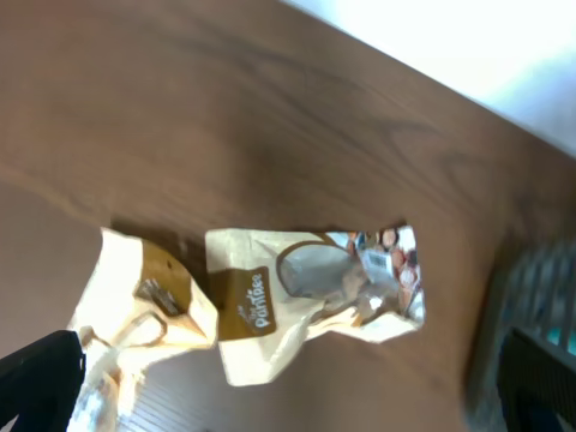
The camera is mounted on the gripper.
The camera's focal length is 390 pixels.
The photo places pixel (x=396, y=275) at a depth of 17 inches.
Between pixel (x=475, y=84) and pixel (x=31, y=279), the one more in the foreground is pixel (x=31, y=279).
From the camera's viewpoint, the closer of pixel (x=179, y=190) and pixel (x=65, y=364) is pixel (x=65, y=364).
